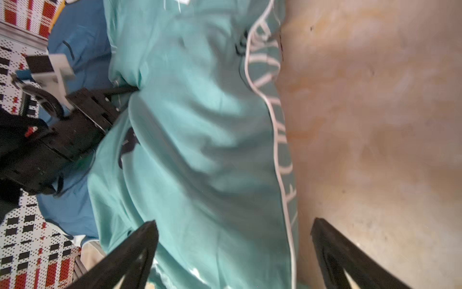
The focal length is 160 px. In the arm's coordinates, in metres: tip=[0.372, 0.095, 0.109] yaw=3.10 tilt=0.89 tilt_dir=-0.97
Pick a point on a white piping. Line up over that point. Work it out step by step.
White piping: pixel (277, 140)
Going straight down, the gripper lands at: (286, 210)
Gap right in the picture ≈ 0.021 m (as if seen from straight overhead; perspective puts the point's pixel left of the landing spot)
Gap up in the picture ≈ 0.056 m
Picture right, in the arm's axes = (cos(yaw), sin(yaw)) = (cos(3.10), sin(3.10)) = (-0.999, 0.042)
Picture up, in the arm's axes = (-sin(yaw), cos(yaw)) = (-0.042, -0.999)
Move = gap right · picture right + gap up · picture up = 0.021 · (-0.999, 0.042) + 0.056 · (-0.042, -0.999) = (-0.023, -0.055) m
New position = tip + move = (0.372, 0.095) + (-0.023, -0.055) = (0.349, 0.040) m
Length of the move = √((-0.023)² + (-0.055)²) = 0.060 m
Already lined up (within 0.02 m)? 0.060 ≥ 0.02, so no
